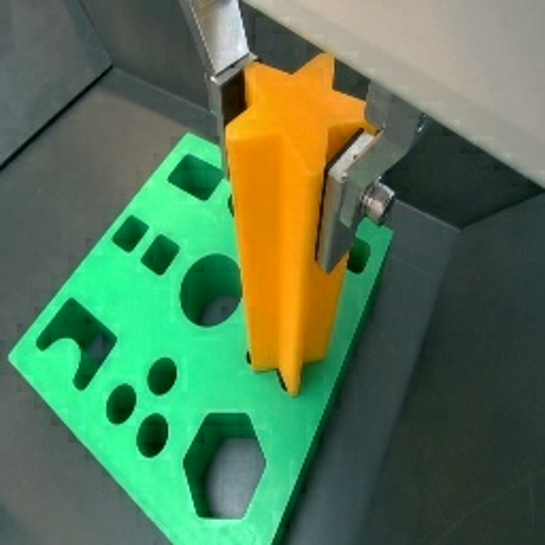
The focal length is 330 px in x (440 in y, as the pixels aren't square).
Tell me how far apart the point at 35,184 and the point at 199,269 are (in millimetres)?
285

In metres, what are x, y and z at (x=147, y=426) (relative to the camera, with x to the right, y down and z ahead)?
(-0.085, 0.084, 0.238)

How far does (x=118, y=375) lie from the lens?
249 millimetres

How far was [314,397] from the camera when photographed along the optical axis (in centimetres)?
23.0

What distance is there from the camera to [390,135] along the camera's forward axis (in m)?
0.095

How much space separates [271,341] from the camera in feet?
0.692

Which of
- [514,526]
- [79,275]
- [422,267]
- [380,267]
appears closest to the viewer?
[514,526]

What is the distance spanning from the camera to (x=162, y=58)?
17.96 inches

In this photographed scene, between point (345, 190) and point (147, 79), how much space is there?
0.488 metres

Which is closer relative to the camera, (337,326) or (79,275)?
(337,326)

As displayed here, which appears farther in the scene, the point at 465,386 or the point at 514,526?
the point at 465,386

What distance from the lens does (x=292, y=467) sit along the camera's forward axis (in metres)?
0.212

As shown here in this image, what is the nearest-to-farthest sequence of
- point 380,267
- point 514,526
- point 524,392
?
1. point 514,526
2. point 524,392
3. point 380,267

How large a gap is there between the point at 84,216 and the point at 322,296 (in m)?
0.337

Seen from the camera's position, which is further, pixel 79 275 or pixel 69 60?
pixel 69 60

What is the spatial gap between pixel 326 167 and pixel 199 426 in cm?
17.1

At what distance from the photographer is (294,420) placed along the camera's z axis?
0.736 ft

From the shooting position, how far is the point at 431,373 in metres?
0.264

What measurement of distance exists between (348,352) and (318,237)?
0.449 ft

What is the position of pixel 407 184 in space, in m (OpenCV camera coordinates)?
(0.150, -0.070, 0.352)

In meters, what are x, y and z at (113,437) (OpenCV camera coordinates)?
(-0.106, 0.086, 0.230)

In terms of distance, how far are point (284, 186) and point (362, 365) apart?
0.202m

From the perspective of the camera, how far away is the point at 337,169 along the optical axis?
107 mm
